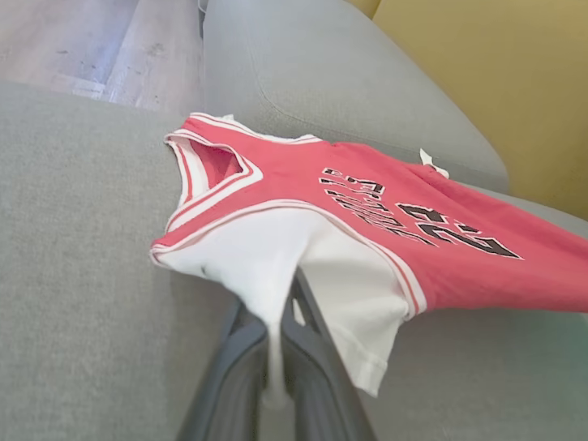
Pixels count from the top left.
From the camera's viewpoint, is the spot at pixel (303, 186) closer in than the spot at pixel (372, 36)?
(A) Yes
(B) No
A

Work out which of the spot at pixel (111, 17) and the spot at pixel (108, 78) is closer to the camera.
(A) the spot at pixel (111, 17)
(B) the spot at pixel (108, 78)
B

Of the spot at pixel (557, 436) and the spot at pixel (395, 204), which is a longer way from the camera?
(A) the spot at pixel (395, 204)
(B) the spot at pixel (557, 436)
A

